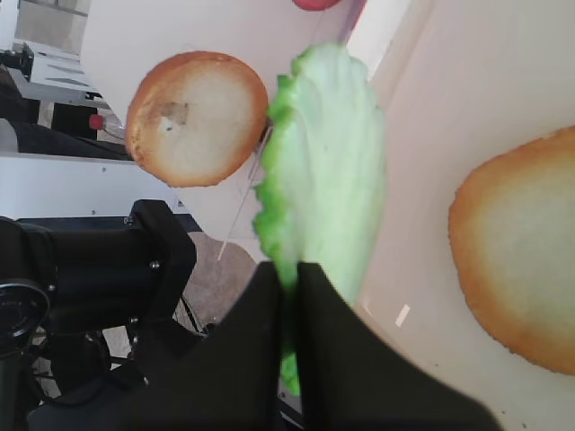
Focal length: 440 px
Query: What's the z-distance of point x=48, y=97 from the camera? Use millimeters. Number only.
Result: 1143
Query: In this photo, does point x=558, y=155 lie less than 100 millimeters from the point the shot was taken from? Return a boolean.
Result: false
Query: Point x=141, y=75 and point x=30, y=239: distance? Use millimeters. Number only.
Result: 202
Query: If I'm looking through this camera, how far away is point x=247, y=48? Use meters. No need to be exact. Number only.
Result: 0.35
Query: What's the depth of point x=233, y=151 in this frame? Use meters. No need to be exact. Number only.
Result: 0.31
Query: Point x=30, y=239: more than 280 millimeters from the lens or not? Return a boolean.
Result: true
